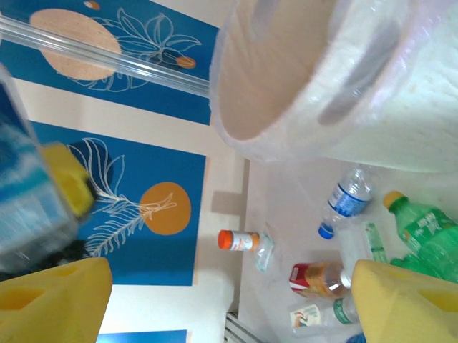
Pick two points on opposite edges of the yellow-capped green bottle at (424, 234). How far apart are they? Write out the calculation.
Physical size: about 6.0 cm
Opposite edges: (411, 250), (444, 213)
Size in pixels = sqrt((444 - 411)^2 + (250 - 213)^2) = 50 px
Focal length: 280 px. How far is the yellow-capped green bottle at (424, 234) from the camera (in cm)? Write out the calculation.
Distance = focal length * physical size / size in pixels = 280 * 6.0 / 50 = 33.6 cm
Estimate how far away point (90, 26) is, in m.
0.729
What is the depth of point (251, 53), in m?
0.416
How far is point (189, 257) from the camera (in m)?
0.861
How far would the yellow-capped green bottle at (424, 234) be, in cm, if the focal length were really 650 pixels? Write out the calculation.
Distance = focal length * physical size / size in pixels = 650 * 6.0 / 50 = 78.0 cm
